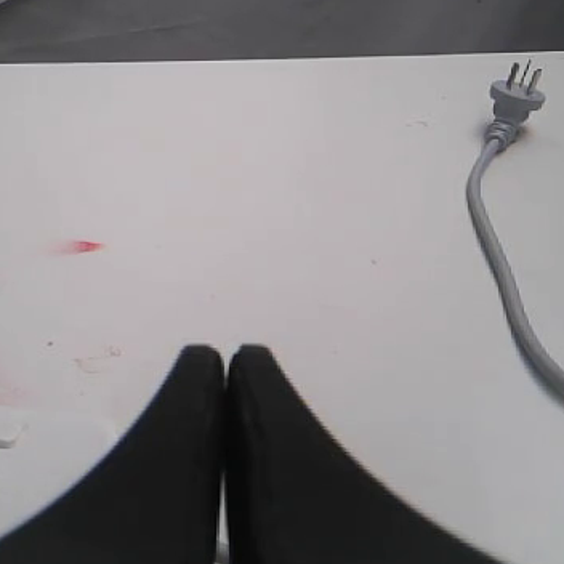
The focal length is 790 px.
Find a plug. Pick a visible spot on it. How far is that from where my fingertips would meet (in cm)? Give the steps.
Where the fingertips would meet: pixel (225, 442), depth ~ 12.0 cm
Plug: pixel (516, 98), depth ~ 50.7 cm
Forward = object depth - fingertip depth = 50.7 - 12.0 = 38.7 cm
Right of the fingertips ~ 19.1 cm
Down from the fingertips ~ -11.2 cm
Straight-line distance = sqrt(forward**2 + right**2 + down**2) = sqrt(38.7**2 + 19.1**2 + (-11.2)**2) = 44.6 cm
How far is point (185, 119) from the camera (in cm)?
60.4
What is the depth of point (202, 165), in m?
0.54
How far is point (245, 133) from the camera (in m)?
0.57
